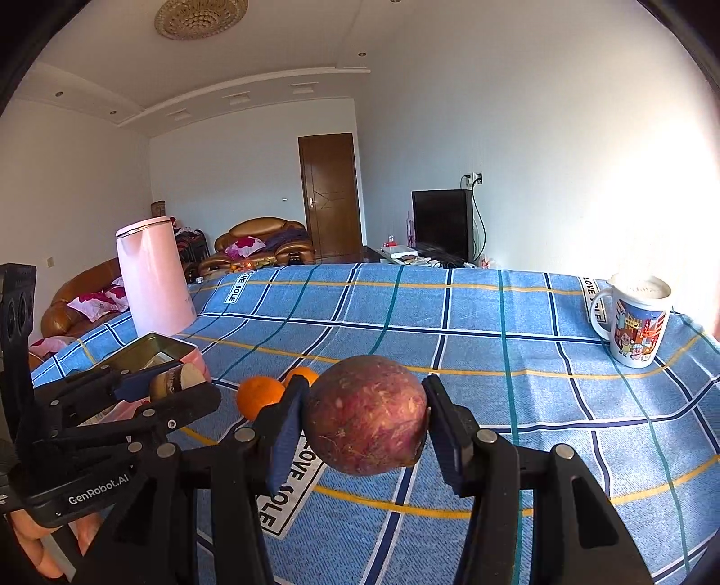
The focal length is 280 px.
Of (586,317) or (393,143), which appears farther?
(393,143)

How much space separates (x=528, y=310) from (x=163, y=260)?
1.937ft

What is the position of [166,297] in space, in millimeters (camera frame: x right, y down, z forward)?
(-355, -22, 406)

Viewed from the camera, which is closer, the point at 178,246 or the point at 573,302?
the point at 573,302

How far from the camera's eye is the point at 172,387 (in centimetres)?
12.8

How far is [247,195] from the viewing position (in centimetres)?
383.4

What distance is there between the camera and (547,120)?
0.823m

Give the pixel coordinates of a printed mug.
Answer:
[637, 320]

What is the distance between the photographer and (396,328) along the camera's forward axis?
36.4 centimetres

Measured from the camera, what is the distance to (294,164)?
153.17 inches

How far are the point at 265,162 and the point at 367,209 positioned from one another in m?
1.841

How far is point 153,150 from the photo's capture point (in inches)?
118.45

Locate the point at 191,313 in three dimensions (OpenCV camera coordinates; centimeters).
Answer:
(-33.6, 0.7, 46.7)

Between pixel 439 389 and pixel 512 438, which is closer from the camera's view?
pixel 439 389

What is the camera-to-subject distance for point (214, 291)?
0.532m

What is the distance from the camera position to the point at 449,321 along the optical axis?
1.159 ft

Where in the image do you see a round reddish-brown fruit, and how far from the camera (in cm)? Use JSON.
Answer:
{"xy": [367, 414], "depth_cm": 8.6}

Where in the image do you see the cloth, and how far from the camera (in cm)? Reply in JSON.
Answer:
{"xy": [495, 324], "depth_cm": 33.3}

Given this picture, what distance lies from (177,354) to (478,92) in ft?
6.187

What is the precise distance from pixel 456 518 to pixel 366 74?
14.065 feet
